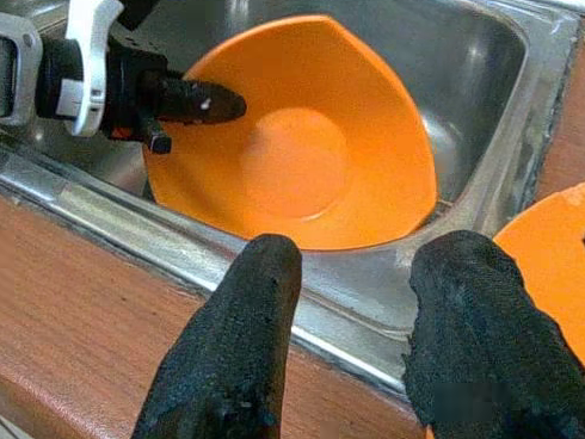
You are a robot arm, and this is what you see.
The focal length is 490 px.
depth of the spot at column 359, row 74
(Unit: metres)
0.343
depth of the spot at column 60, row 432
(Unit: metres)
0.171
depth of the spot at column 145, row 14
(Unit: metres)
0.292
depth of the spot at column 1, row 17
(Unit: metres)
0.267
depth of the spot at column 92, row 285
(Unit: metres)
0.208
